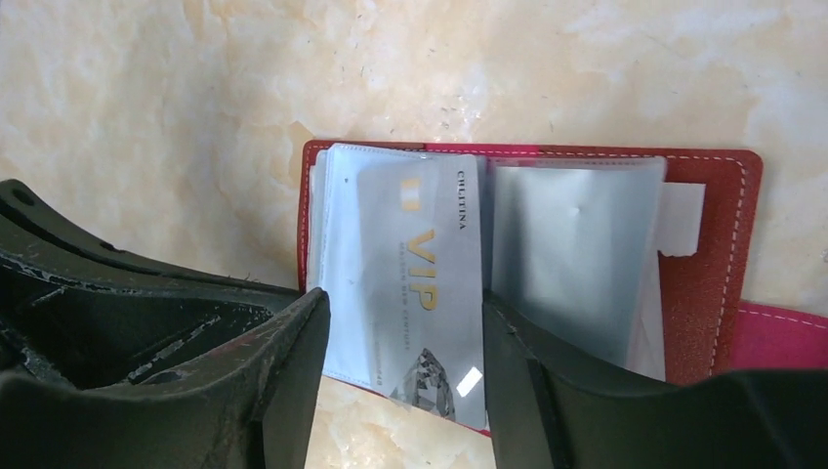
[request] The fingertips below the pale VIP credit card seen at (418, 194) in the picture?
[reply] Yes.
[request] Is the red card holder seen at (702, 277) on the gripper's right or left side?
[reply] Right.
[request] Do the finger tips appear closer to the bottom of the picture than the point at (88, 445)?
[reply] No.
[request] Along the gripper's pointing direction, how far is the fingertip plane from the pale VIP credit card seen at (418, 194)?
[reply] 2.4 cm.
